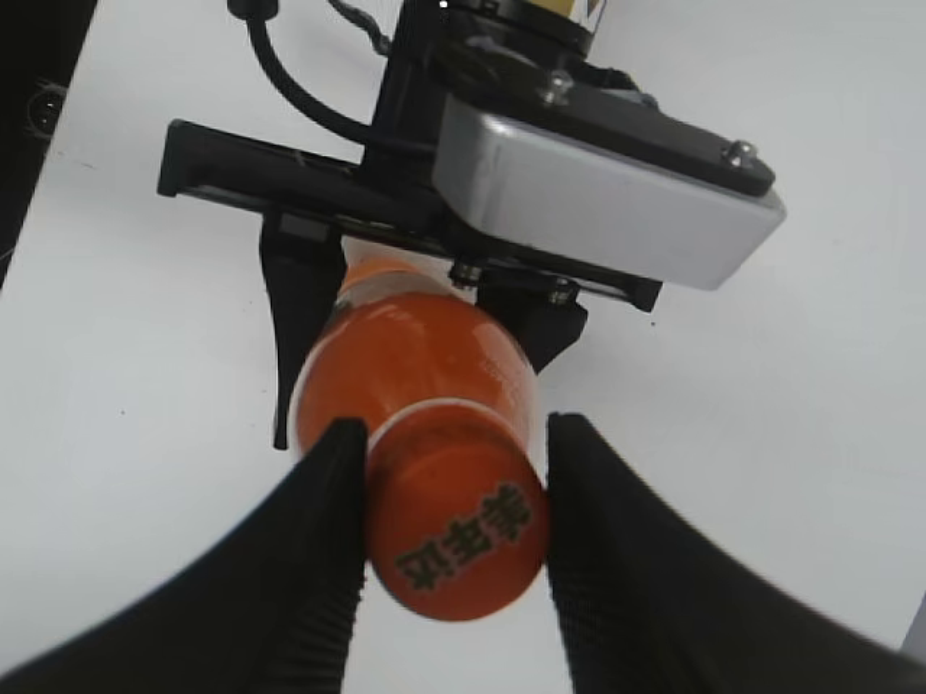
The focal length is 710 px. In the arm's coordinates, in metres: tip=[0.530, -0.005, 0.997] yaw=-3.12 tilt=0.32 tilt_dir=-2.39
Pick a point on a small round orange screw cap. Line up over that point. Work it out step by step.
Small round orange screw cap: pixel (459, 540)
Spot straight below the gripper: (459, 469)
Error right in the picture ≈ -0.005 m
Error up in the picture ≈ -0.002 m
Picture right, in the arm's axes = (cos(yaw), sin(yaw)) = (cos(-3.12), sin(-3.12)) = (-1.000, -0.022)
Picture up, in the arm's axes = (-sin(yaw), cos(yaw)) = (0.022, -1.000)
Move = error right · picture right + error up · picture up = -0.005 · (-1.000, -0.022) + (-0.002) · (0.022, -1.000) = (0.005, 0.002) m
Target = tip + move = (0.530, -0.005) + (0.005, 0.002) = (0.535, -0.003) m
Length of the move = √(0.005² + 0.002²) = 0.005 m
Lined up to begin with (within 0.02 m)? 0.005 < 0.02, so yes
